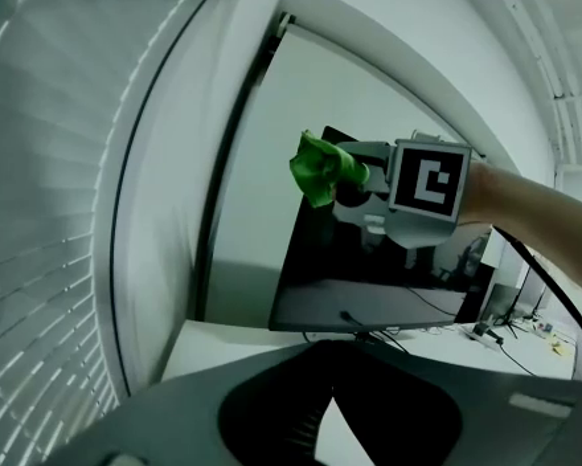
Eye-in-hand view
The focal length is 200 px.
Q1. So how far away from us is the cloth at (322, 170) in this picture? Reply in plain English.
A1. 21 cm or so.

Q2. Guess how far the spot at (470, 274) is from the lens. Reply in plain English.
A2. Its depth is about 46 cm.

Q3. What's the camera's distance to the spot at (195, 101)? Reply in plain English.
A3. I'd estimate 30 cm.

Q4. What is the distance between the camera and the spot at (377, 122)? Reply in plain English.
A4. It's roughly 67 cm from the lens.

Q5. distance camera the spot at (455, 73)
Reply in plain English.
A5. Somewhere near 55 cm.

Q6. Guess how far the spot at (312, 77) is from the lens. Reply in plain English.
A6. The spot at (312, 77) sits about 59 cm away.

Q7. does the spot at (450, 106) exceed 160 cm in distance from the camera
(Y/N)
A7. N

